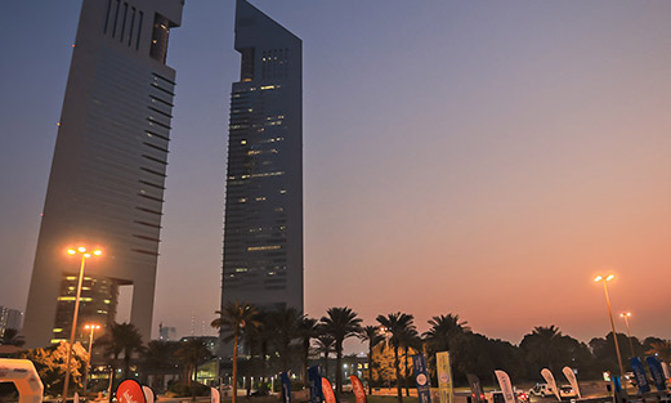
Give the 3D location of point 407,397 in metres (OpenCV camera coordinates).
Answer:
(8.71, 23.59, 55.62)

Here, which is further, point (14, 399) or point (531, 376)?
point (531, 376)

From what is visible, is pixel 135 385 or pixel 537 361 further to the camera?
pixel 537 361

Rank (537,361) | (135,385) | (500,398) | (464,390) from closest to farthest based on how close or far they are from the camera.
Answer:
(135,385) < (500,398) < (464,390) < (537,361)

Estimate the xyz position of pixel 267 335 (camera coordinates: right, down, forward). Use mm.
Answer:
(-8386, 16916, 58923)

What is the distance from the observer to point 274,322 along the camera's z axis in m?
58.5

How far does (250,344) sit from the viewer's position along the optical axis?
60844mm

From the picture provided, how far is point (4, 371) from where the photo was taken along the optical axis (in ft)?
79.4

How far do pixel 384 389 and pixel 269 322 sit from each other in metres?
20.6

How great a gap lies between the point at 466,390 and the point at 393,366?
12.0 meters

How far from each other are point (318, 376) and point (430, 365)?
4759cm

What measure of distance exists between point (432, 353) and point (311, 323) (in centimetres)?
2115

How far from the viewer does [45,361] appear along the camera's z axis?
53301 millimetres

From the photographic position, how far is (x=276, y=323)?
58.5m

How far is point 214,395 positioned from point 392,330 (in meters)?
29.7

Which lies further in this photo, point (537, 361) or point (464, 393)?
point (537, 361)

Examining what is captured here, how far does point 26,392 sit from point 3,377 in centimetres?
221

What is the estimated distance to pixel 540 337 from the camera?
74.7 m

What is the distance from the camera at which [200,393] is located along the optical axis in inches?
2196

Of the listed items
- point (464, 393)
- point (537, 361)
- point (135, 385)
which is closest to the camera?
point (135, 385)

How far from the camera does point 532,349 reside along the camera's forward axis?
7470 centimetres

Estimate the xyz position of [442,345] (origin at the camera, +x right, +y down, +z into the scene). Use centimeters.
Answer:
(1477, 2003, 6391)

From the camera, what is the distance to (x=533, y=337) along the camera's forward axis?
76.8 m
